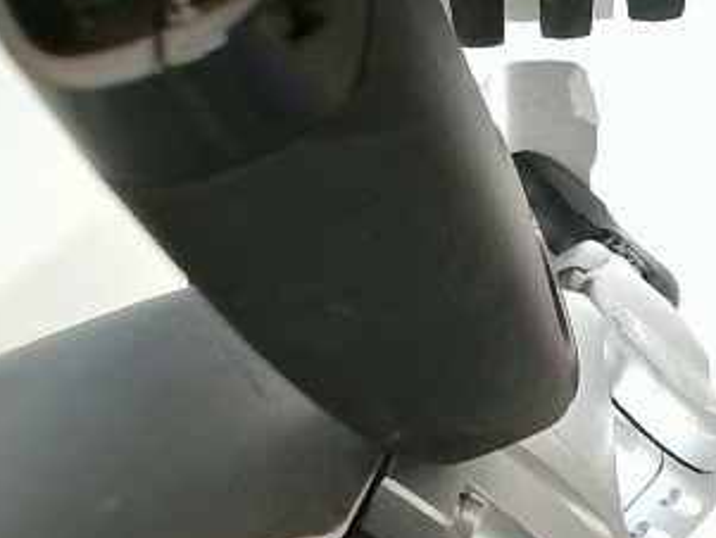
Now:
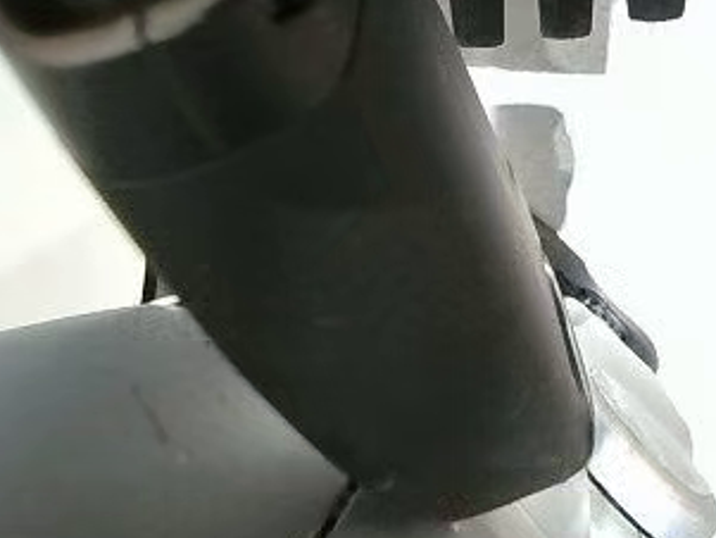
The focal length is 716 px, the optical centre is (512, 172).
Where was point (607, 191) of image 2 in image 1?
[625, 133]
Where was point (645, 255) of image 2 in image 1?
[666, 192]
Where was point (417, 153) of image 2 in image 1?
on the gripper
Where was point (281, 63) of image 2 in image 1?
on the gripper
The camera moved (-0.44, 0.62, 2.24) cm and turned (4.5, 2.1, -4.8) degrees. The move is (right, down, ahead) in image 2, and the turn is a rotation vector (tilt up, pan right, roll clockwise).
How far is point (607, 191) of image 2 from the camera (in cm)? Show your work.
Match in image 1: (625, 133)
Lens distortion: small
Corrected for the turn = (625, 133) rotated by (-4.5, -2.1, 4.8) degrees = (599, 198)
Parallax in x = 599 - 607 = -8 px, too small to triangulate
Estimated depth ≈ 60.9 cm
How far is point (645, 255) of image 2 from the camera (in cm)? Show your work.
Match in image 1: (666, 192)
Lens distortion: small
Corrected for the turn = (666, 192) rotated by (-4.5, -2.1, 4.8) degrees = (635, 260)
Parallax in x = 635 - 645 = -10 px
Pixels from centre = 635 - 512 = 123 px
Depth = (focal length × move right - pixels from centre × move ahead) / parallax = (716 × (-0.44) - 123 × 2.24) / (-10) = (-315.04 - 275.52) / (-10) = -590.56 / (-10) = 59.1 cm
